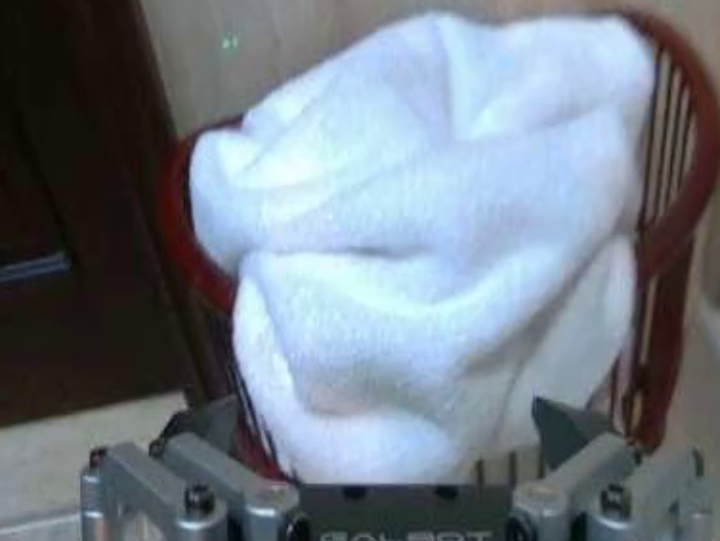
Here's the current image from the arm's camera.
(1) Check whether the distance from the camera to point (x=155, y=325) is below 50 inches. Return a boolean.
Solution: true
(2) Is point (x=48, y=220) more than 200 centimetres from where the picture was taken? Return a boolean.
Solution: false
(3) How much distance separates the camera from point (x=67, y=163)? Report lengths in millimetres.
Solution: I'd say 672 millimetres.
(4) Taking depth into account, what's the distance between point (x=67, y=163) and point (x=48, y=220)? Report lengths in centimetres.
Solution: Somewhere around 6.9 centimetres.
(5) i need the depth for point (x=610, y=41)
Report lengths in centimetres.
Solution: Point (x=610, y=41) sits about 45.0 centimetres away.
